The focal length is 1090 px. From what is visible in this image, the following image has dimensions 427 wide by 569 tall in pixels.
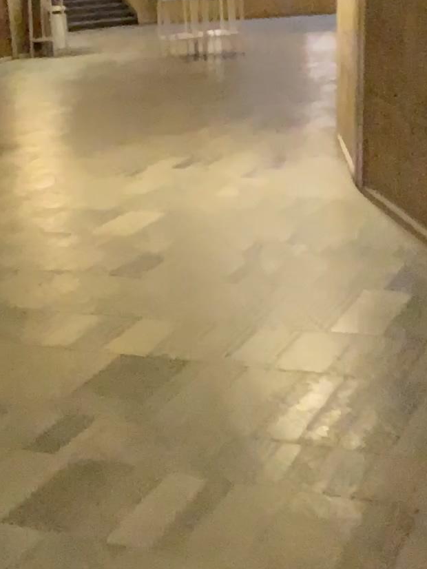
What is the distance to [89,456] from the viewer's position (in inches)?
132

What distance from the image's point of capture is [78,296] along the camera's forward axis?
4.94 m

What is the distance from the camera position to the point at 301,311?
464 cm

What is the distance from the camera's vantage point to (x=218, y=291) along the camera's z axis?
494 cm

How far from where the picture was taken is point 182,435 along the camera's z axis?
3.50 metres

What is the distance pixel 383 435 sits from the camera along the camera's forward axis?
3469mm

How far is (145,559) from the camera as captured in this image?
2.75 meters
